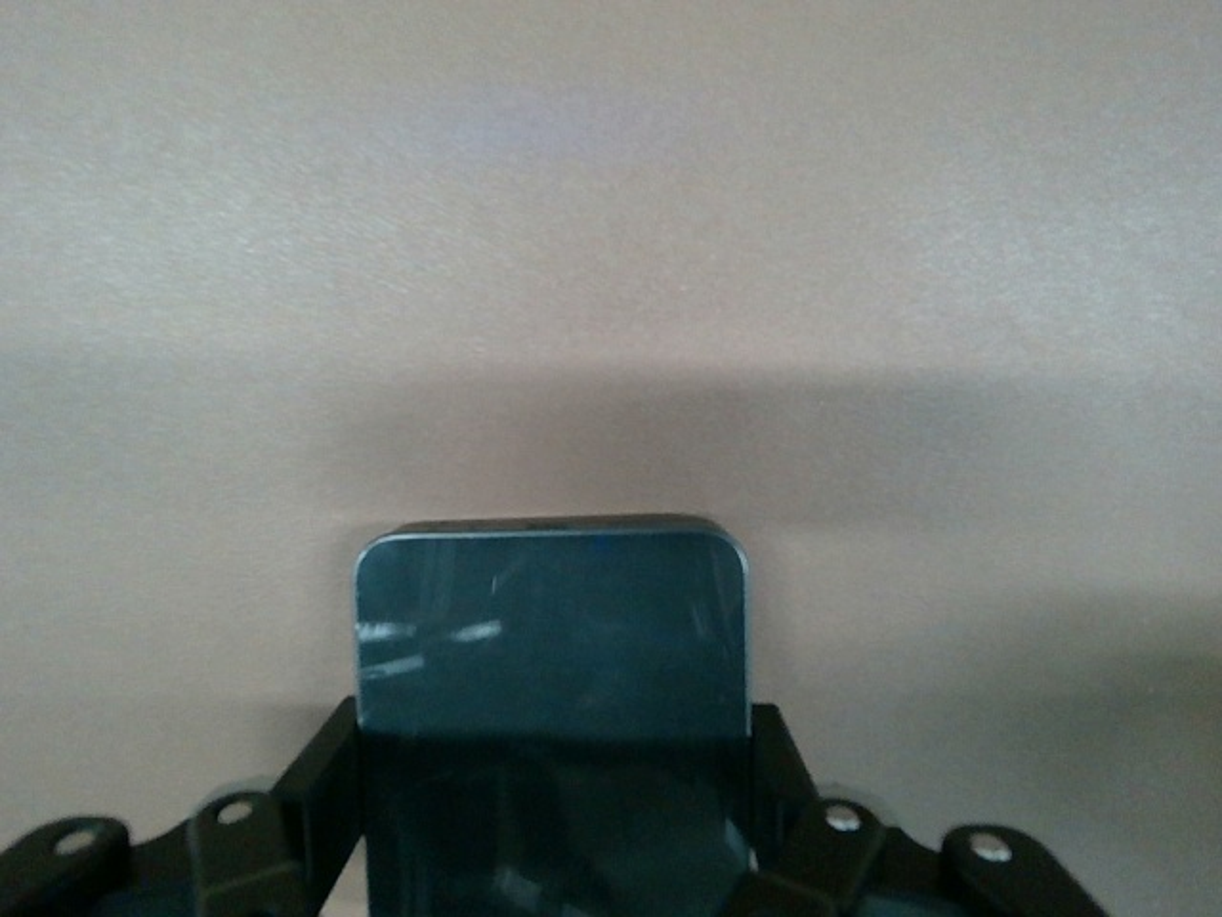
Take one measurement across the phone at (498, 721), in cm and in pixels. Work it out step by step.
Physical size ~ 7.4 cm
Opposite edges: (362, 725), (749, 714)
Size in pixels = sqrt((749 - 362)**2 + (725 - 714)**2) = 387 px
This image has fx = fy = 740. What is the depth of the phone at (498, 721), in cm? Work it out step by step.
Distance = focal length * physical size / size in pixels = 740 * 7.4 / 387 = 14.1 cm
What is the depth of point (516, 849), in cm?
14.1
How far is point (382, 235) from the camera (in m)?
0.140
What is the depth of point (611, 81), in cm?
13.8
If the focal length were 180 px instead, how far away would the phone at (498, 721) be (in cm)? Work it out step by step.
Distance = focal length * physical size / size in pixels = 180 * 7.4 / 387 = 3.4 cm
